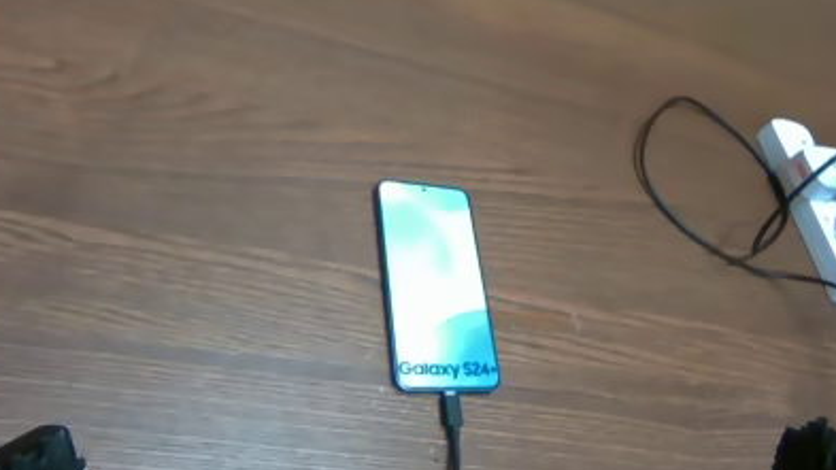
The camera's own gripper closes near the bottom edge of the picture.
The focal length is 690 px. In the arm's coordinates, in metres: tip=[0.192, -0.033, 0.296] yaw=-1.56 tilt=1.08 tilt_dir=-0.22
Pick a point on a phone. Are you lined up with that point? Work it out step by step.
Phone: at (443, 347)
Spot straight below the gripper: below the image
Error right in the image ≈ 0.151 m
Error up in the image ≈ 0.156 m
Image right, in the arm's axes = (cos(yaw), sin(yaw)) = (cos(-1.56), sin(-1.56)) = (0.011, -1.000)
Image up, in the arm's axes = (-sin(yaw), cos(yaw)) = (1.000, 0.011)
Move = error right · image right + error up · image up = 0.151 · (0.011, -1.000) + 0.156 · (1.000, 0.011) = (0.158, -0.149) m
Target = tip + move = (0.192, -0.033) + (0.158, -0.149) = (0.350, -0.182) m
Distance to move = √(0.158² + (-0.149)²) = 0.217 m
Lined up (within 0.02 m)? 0.217 ≥ 0.02, so no
